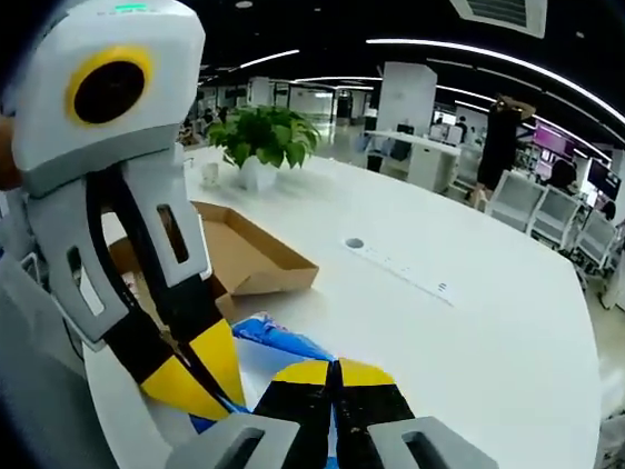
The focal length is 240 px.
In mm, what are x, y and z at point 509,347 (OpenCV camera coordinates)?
(333, 189, 260)

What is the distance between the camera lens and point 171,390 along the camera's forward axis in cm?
6.5

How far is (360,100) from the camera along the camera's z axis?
535.5cm

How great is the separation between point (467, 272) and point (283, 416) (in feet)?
1.71

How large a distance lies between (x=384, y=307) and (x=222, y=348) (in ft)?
1.06

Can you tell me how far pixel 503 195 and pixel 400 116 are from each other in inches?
166.24

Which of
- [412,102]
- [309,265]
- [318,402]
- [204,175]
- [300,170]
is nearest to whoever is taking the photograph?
[318,402]

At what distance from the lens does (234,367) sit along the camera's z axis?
0.09 m

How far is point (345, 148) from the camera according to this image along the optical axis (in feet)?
16.70

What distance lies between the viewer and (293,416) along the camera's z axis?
2.20 inches

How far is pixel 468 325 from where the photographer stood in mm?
315

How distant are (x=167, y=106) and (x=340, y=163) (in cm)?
117.0

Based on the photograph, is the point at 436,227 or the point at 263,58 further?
the point at 263,58

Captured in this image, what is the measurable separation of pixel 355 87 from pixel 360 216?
238.20 inches

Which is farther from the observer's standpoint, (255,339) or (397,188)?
(397,188)

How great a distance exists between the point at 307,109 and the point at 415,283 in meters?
6.43

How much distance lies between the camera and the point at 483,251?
51.6 cm

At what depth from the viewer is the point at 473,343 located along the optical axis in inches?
11.03

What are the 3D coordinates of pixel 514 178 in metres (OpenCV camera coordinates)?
(1.494, -0.458, 1.249)

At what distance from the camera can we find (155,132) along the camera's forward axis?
69 mm

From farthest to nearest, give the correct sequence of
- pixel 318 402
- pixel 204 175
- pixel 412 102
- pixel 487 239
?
pixel 412 102, pixel 204 175, pixel 487 239, pixel 318 402

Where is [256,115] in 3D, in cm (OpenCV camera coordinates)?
(-17.4, -36.0, 63.1)

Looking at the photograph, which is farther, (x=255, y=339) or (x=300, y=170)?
(x=300, y=170)
